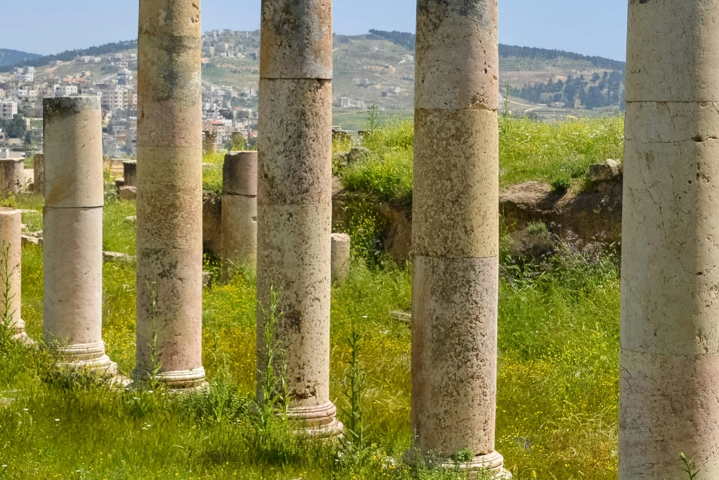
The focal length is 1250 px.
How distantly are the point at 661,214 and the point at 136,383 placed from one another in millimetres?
5591

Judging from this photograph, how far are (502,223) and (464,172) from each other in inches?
374

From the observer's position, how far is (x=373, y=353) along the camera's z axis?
569 inches

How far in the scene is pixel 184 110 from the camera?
38.3 feet

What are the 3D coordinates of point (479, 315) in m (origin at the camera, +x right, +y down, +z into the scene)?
(0.87, 0.55, 9.31)

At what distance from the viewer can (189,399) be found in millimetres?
11073

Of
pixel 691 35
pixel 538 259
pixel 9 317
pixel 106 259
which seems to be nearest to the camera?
pixel 691 35

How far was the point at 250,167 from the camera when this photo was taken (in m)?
20.9

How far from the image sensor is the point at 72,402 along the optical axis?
1087 cm

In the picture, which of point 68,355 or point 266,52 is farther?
point 68,355

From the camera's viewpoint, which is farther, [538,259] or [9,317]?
[538,259]

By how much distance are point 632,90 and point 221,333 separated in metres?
8.05

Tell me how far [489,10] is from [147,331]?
461 cm

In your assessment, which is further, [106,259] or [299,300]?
[106,259]

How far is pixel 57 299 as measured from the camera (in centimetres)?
1272

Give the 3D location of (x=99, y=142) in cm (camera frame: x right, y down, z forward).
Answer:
(-274, -103, 1305)

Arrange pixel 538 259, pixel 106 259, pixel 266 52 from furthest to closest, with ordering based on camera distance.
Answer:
1. pixel 106 259
2. pixel 538 259
3. pixel 266 52

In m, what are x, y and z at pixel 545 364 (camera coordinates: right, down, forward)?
(2.00, 1.33, 13.91)

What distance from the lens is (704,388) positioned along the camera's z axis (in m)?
8.05

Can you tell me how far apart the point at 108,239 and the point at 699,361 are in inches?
709

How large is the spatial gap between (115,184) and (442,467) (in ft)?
85.8

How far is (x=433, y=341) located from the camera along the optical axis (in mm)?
9346

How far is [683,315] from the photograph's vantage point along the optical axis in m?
7.98
